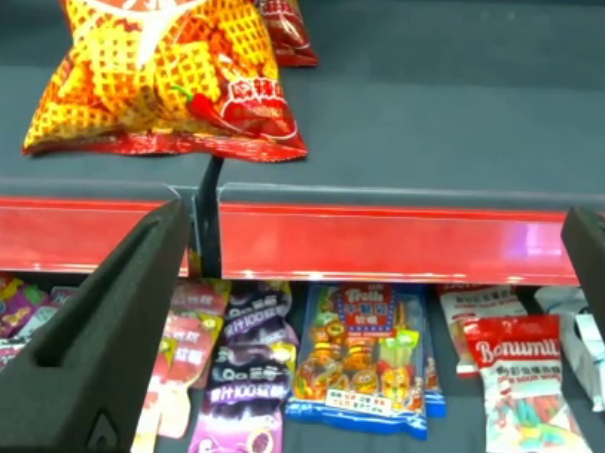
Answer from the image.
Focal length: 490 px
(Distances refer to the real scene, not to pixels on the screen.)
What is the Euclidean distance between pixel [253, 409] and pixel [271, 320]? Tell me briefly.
approx 0.103 m
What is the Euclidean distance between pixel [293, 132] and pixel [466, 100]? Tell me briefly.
approx 0.109 m
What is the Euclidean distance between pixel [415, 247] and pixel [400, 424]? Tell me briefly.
approx 0.300 m
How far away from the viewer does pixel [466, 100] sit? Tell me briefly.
Its depth is about 0.277 m.
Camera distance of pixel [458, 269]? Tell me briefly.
Around 0.215 m.
